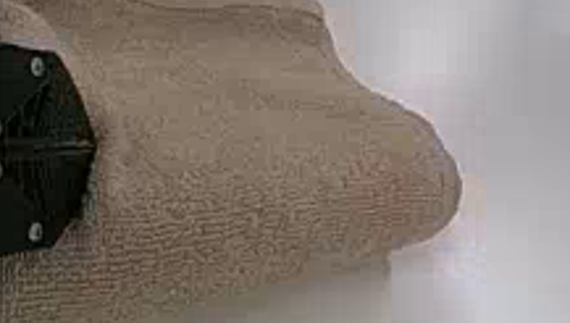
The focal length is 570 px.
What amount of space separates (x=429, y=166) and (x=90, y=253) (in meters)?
0.143

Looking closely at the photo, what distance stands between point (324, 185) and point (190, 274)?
61 mm

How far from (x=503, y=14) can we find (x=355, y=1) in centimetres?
17.2

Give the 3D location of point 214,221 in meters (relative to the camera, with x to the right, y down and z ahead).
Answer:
(-0.024, 0.020, 0.195)

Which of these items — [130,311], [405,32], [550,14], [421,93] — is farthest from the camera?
[550,14]

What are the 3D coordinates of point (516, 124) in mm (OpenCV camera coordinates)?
(157, -25, 386)

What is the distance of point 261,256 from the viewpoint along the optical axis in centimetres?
20.7

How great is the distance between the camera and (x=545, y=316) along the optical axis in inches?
10.26

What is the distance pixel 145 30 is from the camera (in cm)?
29.9

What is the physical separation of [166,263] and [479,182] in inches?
7.97

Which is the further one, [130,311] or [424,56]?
[424,56]

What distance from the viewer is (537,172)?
0.350 metres

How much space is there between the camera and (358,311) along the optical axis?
0.231 meters

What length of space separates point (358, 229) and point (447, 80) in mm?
215

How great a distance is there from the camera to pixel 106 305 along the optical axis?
0.604ft

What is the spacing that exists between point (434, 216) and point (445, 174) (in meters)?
0.019

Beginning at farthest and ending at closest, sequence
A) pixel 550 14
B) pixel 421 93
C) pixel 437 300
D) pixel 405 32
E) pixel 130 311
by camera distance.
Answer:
pixel 550 14 > pixel 405 32 > pixel 421 93 > pixel 437 300 > pixel 130 311

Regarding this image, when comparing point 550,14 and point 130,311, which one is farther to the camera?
point 550,14

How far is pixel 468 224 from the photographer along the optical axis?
0.293 m

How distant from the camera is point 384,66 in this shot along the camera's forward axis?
39.2cm

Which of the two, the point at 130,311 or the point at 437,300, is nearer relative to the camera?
the point at 130,311

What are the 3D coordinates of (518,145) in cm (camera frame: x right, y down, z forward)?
(15.0, -1.0, 36.7)

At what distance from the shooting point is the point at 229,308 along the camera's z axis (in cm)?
21.5
